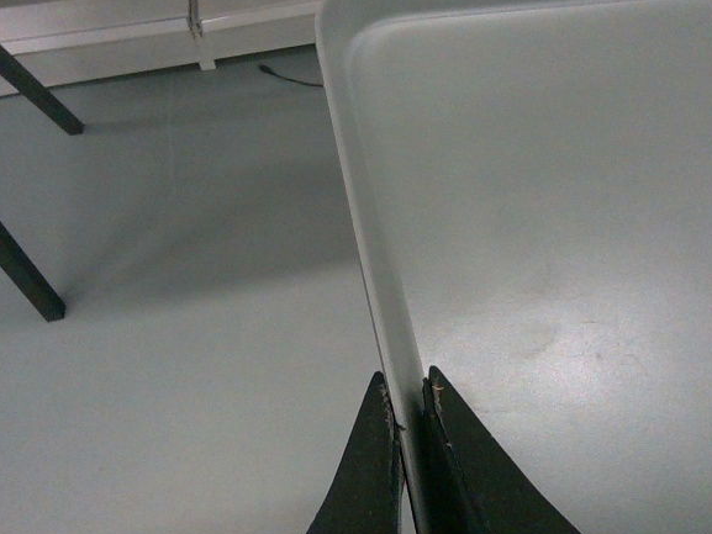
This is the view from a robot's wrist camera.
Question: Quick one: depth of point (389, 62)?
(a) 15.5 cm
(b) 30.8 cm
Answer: (a)

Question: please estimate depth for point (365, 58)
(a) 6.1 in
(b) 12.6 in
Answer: (a)

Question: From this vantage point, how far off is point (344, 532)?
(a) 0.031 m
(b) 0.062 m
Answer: (b)

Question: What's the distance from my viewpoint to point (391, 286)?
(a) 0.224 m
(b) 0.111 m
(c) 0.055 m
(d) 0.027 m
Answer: (b)

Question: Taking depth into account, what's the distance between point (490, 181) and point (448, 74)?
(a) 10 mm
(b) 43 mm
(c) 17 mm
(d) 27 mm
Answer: (b)

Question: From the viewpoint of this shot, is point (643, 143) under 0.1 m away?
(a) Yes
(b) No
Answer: (b)

